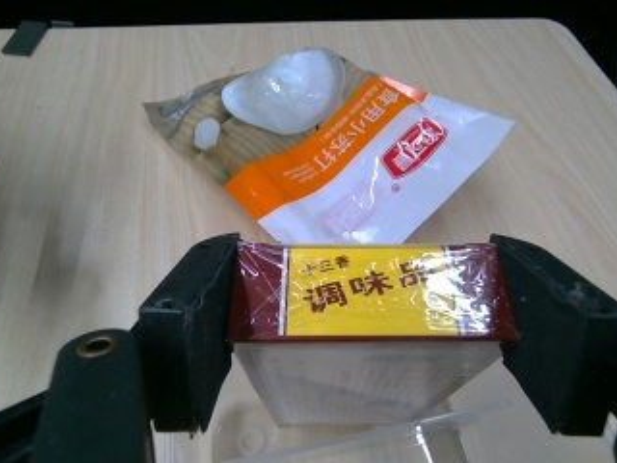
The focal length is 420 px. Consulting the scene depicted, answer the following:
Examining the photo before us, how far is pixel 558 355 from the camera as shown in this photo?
0.231ft

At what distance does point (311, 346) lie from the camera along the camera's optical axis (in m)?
0.082

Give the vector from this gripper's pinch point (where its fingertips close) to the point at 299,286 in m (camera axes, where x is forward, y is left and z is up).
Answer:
(-0.027, 0.014, -0.005)

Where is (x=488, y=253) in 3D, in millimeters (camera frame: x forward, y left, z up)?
(88, -38, -5)

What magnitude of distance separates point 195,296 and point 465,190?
27.1cm

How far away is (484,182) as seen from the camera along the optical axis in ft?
1.009

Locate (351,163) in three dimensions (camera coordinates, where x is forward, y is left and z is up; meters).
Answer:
(0.257, -0.027, 0.042)

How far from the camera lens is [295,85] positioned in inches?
11.74

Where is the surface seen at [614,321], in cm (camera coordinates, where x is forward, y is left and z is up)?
(6.3, -4.8, -1.4)

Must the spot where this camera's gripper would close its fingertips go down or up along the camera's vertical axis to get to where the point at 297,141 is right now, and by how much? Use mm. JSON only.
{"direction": "up", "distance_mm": 65}

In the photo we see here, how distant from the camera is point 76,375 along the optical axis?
0.059 m

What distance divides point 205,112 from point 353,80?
104 millimetres

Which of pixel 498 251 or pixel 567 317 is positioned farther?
pixel 498 251

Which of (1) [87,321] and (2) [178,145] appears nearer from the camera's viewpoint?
(1) [87,321]

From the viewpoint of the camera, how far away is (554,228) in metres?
0.288

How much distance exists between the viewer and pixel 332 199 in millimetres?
247

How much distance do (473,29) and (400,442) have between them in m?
0.395

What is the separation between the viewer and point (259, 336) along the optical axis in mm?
81

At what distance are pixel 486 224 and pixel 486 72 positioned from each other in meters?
0.176

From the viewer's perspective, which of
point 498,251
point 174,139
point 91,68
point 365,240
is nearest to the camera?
point 498,251

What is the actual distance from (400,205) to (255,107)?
0.404 ft

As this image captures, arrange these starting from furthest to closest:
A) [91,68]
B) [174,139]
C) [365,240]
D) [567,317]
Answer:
[91,68], [174,139], [365,240], [567,317]

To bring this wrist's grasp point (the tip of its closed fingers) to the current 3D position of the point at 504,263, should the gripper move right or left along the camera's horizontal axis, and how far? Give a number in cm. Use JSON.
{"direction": "right", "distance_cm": 2.8}

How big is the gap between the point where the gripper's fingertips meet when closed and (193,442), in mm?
148

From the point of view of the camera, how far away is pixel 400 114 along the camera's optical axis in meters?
0.264

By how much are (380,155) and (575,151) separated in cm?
19.1

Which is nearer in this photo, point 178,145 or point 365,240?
point 365,240
